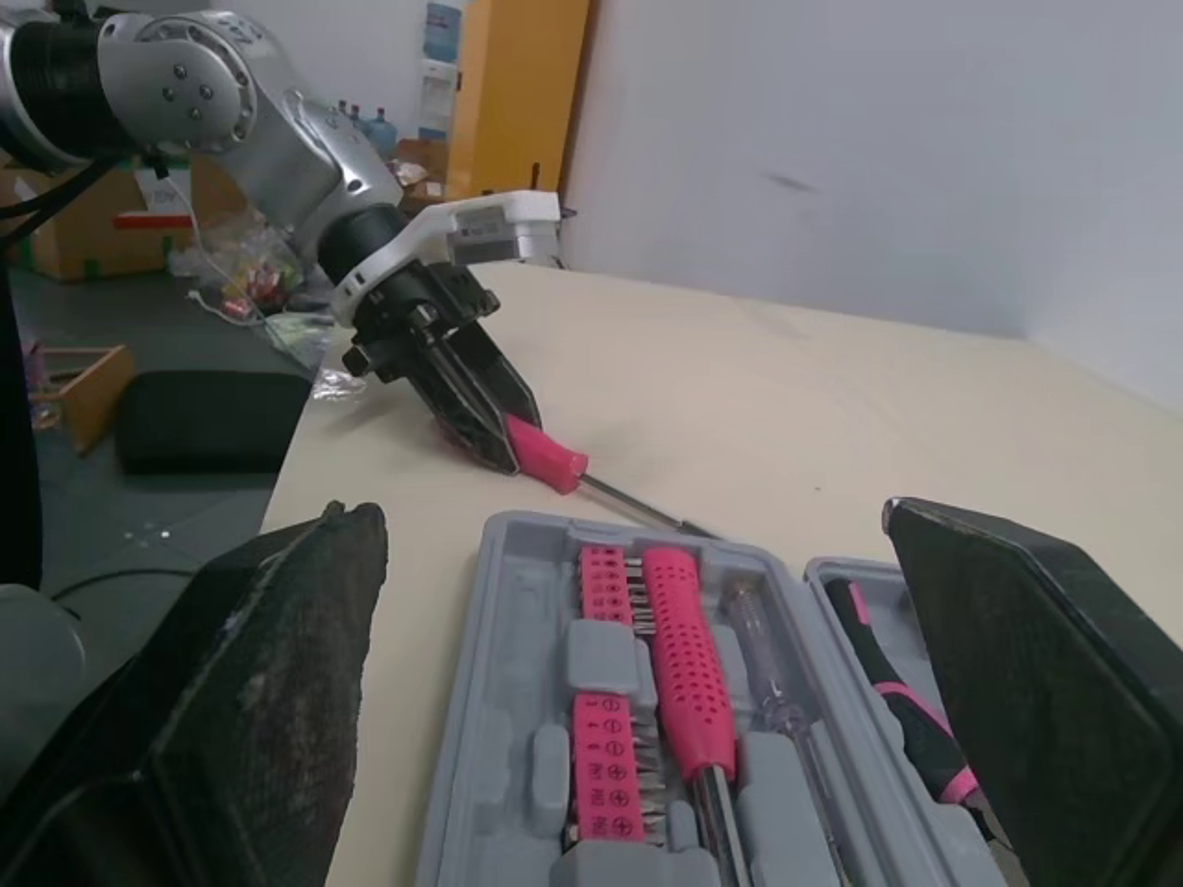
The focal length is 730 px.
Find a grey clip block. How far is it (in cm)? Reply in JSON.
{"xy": [551, 740], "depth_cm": 20.1}
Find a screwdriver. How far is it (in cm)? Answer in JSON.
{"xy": [544, 457], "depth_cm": 34.7}
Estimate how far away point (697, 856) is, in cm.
17.6
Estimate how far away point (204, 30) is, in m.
0.291
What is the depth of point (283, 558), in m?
0.073
